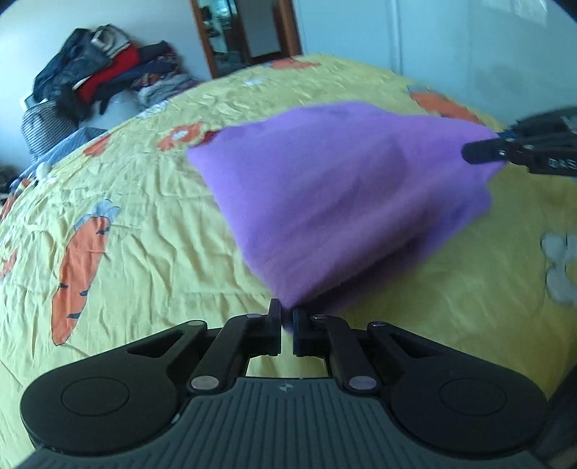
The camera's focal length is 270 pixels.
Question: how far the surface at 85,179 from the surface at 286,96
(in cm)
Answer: 43.7

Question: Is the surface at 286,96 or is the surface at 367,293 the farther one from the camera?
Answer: surface at 286,96

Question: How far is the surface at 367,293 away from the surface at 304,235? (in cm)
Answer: 6.3

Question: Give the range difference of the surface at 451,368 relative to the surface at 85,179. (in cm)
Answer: -36.9

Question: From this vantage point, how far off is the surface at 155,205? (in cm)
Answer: 30.9

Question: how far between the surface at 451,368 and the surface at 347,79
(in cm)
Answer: 58.0

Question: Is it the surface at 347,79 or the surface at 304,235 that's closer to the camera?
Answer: surface at 304,235

